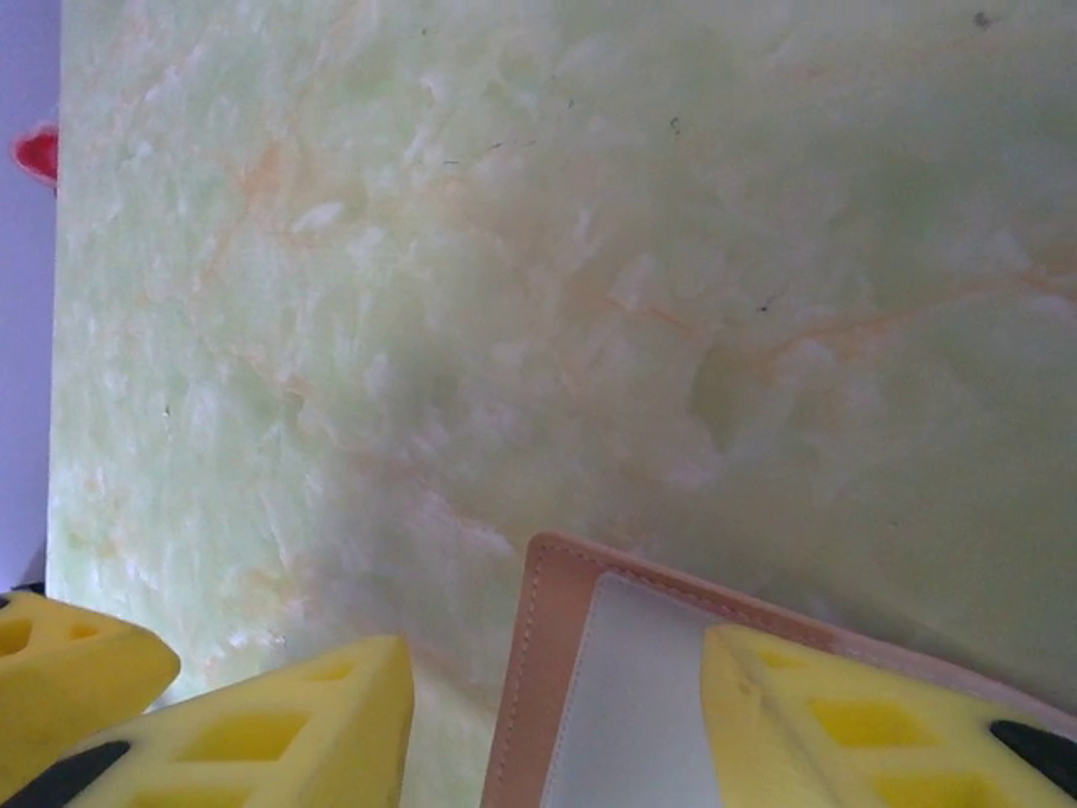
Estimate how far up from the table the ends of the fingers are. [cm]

5.0cm

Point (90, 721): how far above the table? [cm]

7.8cm

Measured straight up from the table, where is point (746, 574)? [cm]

0.0cm

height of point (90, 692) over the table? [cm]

8.0cm

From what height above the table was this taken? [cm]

12.2cm

